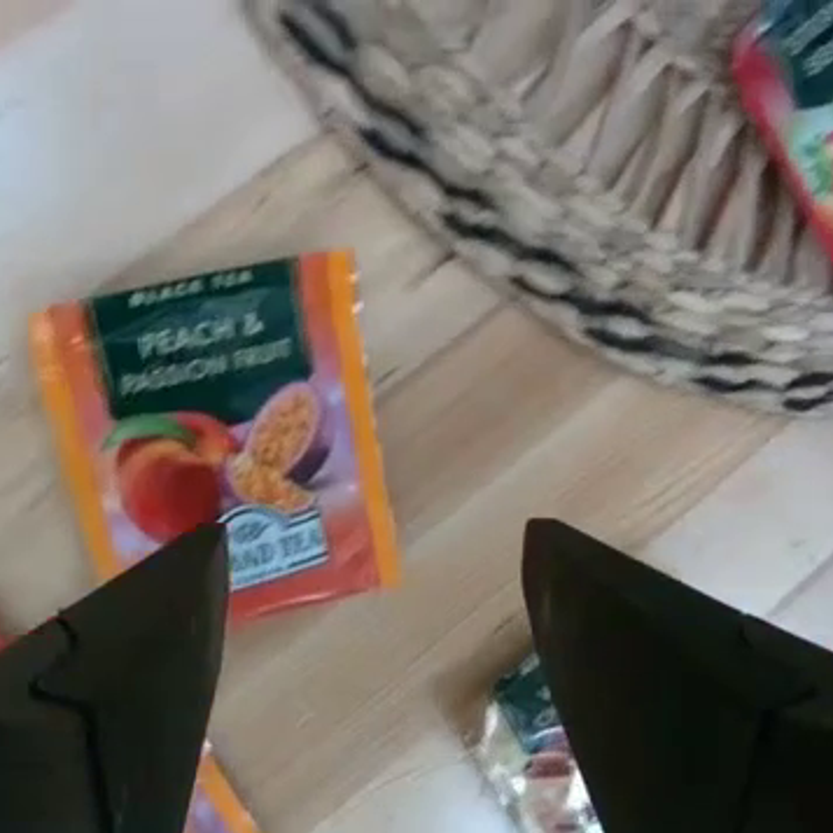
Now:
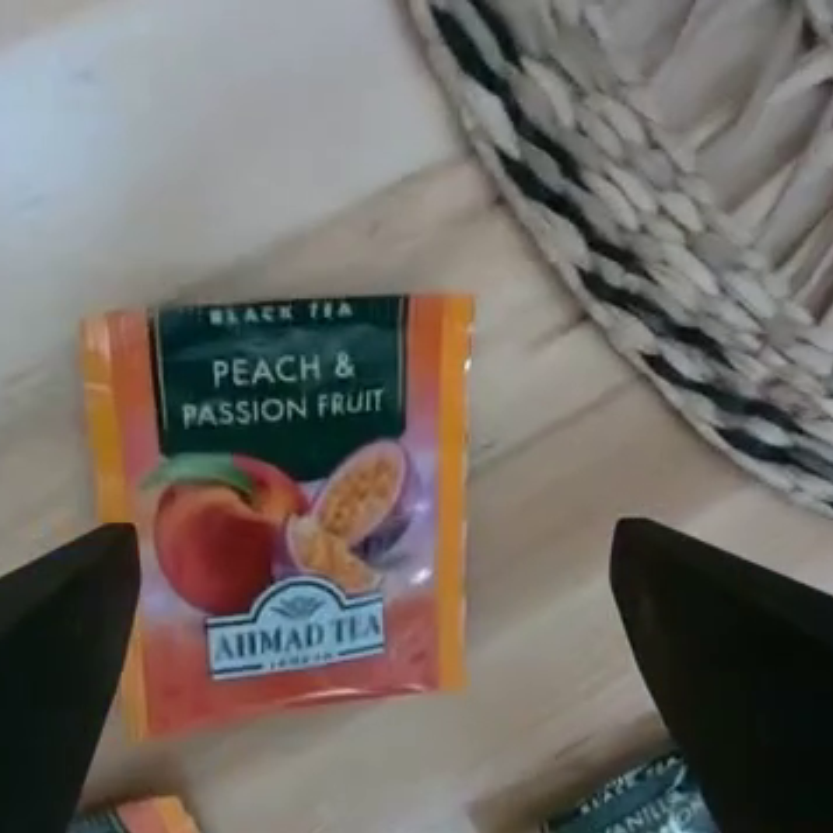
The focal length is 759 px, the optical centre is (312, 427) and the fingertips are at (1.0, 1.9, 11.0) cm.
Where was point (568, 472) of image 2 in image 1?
[461, 386]
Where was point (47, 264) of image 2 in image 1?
out of view
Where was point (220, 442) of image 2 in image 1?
[158, 403]
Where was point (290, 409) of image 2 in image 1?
[212, 367]
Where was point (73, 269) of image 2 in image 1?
[14, 276]
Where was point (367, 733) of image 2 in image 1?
[326, 631]
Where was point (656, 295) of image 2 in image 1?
[508, 226]
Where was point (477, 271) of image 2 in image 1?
[351, 228]
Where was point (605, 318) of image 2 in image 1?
[468, 252]
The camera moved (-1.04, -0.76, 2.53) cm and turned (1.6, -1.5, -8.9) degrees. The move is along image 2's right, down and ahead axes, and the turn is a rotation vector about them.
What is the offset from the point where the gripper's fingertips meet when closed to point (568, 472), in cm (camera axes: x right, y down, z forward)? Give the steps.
In image 1: (461, 386)
Lens distortion: small
Corrected for the turn = (461, 386) rotated by (-1.6, 1.5, 8.9) degrees = (484, 432)
Shift in x = 484 - 568 = -84 px
Pixels from centre = 484 - 312 = 172 px
Depth = (focal length · move right - pixels from centre · move ahead) / shift = (759 · (-1.04) - 172 · 2.53) / (-84) = (-789.36 - 435.16) / (-84) = -1224.52 / (-84) = 14.6 cm
Right of the camera = (x - centre x) · depth / focal length = (568 - 312) · 14.6 / 759 = 4.9 cm
Down from the camera = (y - centre y) · depth / focal length = (472 - 427) · 14.6 / 759 = 0.9 cm
From the fingertips = (right, down, depth) - fingertips = (4.9, 0.9, 14.6) - (1.0, 1.9, 11.0) = (3.9, -1.0, 3.6) cm
If I closed now, would that point be between the fingertips? no
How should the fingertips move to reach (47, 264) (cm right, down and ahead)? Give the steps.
In image 1: out of view, so can't triangulate
Depth by eye ≈ 11.9 cm
Right of the camera = (x - centre x) · depth / focal length = (47 - 312) · 11.9 / 759 = -4.2 cm
Down from the camera = (y - centre y) · depth / focal length = (264 - 427) · 11.9 / 759 = -2.6 cm
From the fingertips = (right, down, depth) - fingertips = (-4.2, -2.6, 11.9) - (1.0, 1.9, 11.0) = (-5.2, -4.5, 0.9) cm
If I closed now, would that point be between the fingertips? no
